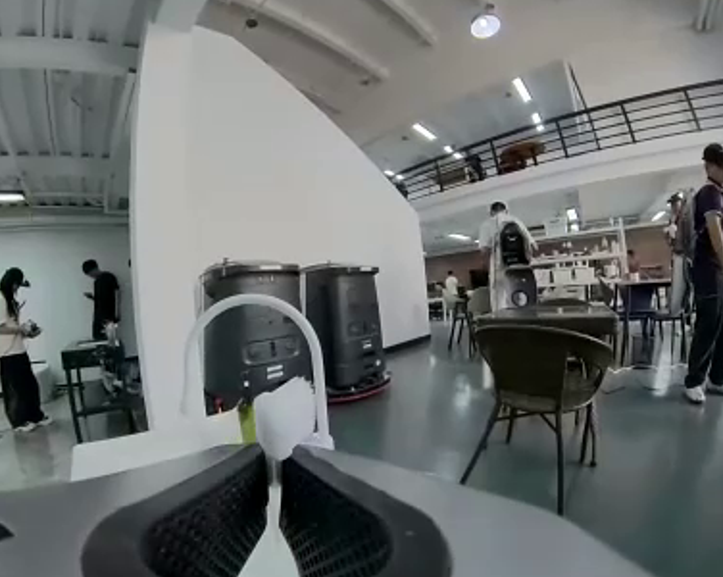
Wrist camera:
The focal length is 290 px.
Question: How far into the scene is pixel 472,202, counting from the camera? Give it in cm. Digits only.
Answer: 564

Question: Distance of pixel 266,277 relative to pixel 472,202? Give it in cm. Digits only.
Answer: 512

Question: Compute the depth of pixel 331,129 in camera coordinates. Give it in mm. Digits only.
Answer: 3202

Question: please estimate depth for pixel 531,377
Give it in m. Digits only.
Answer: 0.98

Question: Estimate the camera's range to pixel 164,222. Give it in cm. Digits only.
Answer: 102

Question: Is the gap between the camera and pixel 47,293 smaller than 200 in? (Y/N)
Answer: Y

